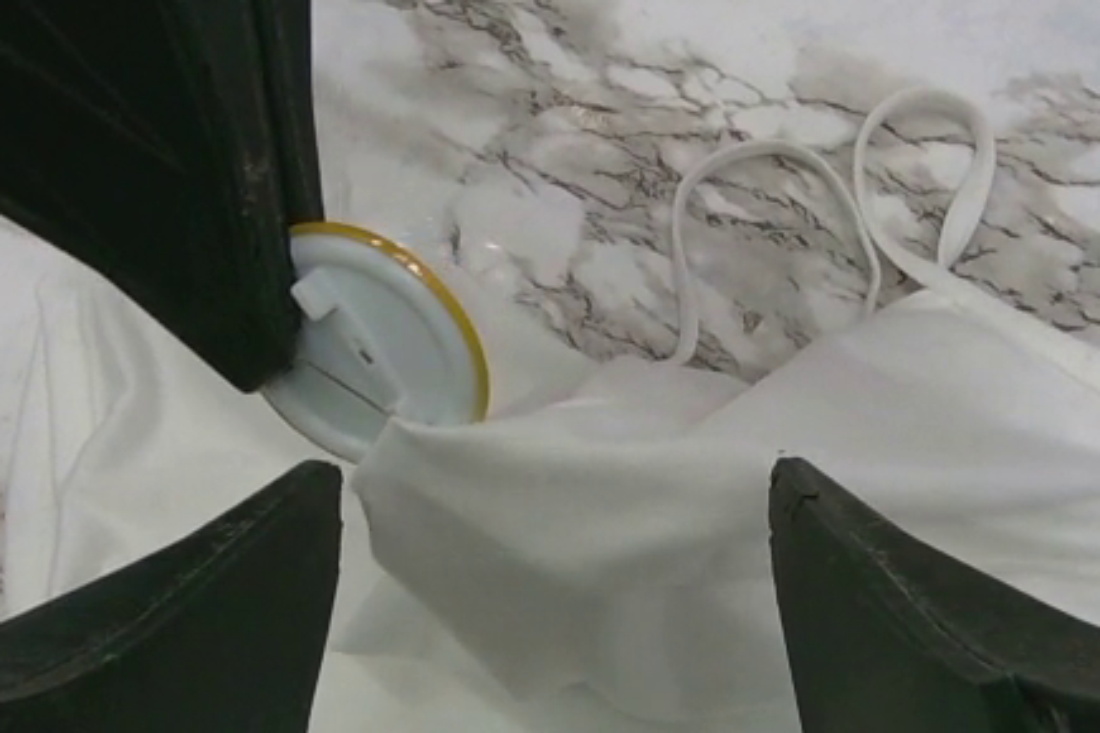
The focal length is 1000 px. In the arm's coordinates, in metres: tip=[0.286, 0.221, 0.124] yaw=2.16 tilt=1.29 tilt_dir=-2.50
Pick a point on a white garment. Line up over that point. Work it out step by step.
White garment: at (587, 532)
Where the gripper would land: (557, 494)
Offset right in the image ≈ 0.003 m
Offset up in the image ≈ -0.004 m
Image right, in the arm's axes = (cos(yaw), sin(yaw)) = (cos(2.16), sin(2.16)) = (-0.556, 0.831)
Image up, in the arm's axes = (-sin(yaw), cos(yaw)) = (-0.831, -0.556)
Move = offset right · image right + offset up · image up = 0.003 · (-0.556, 0.831) + (-0.004) · (-0.831, -0.556) = (0.002, 0.005) m
New position = tip + move = (0.286, 0.221) + (0.002, 0.005) = (0.288, 0.226) m
Length of the move = √(0.002² + 0.005²) = 0.005 m
Lined up to begin with (within 0.02 m)? 0.005 < 0.02, so yes
